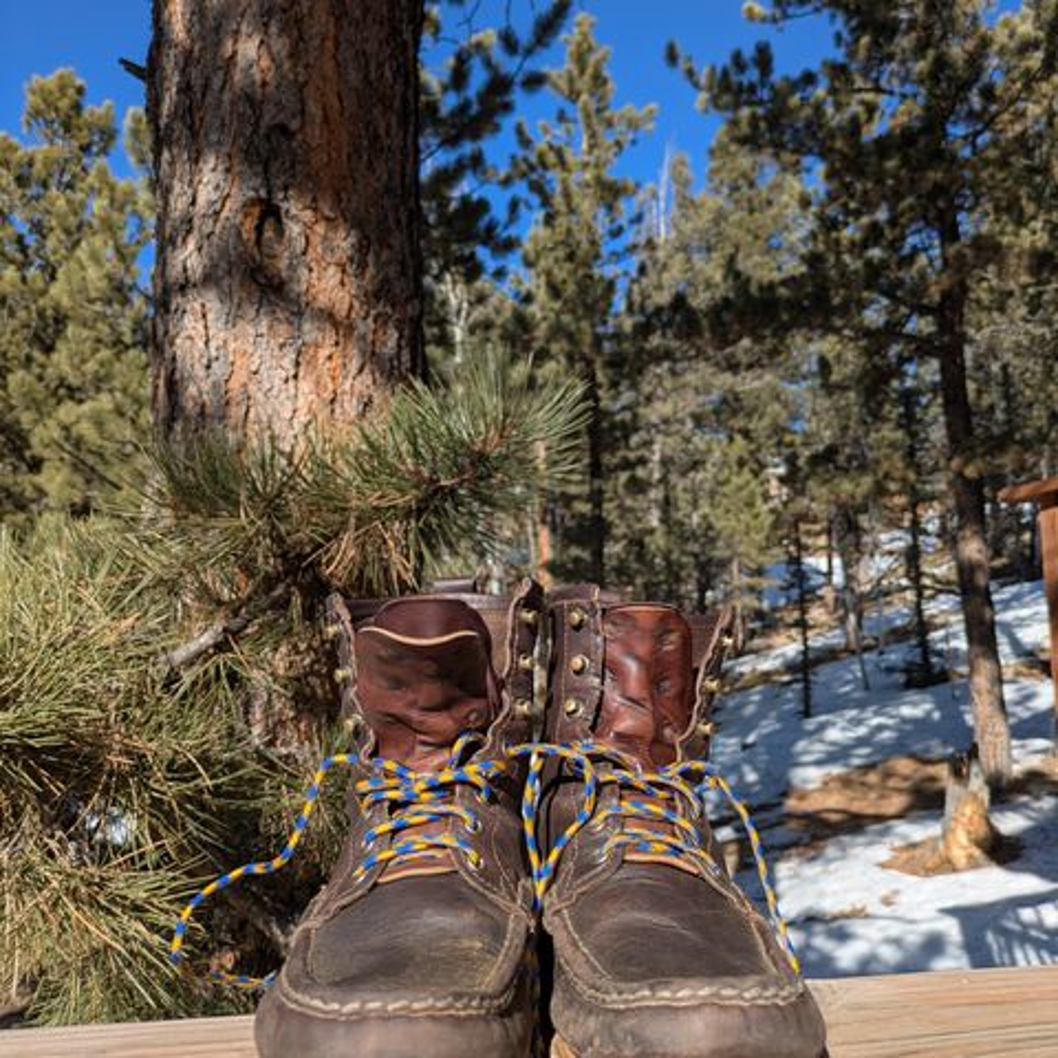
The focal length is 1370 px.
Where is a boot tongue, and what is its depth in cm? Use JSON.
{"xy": [424, 679], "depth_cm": 73.5}
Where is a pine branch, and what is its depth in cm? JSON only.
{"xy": [225, 629], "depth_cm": 88.6}
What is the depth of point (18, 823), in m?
0.790
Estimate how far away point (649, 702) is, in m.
0.780
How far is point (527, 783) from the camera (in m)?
0.768
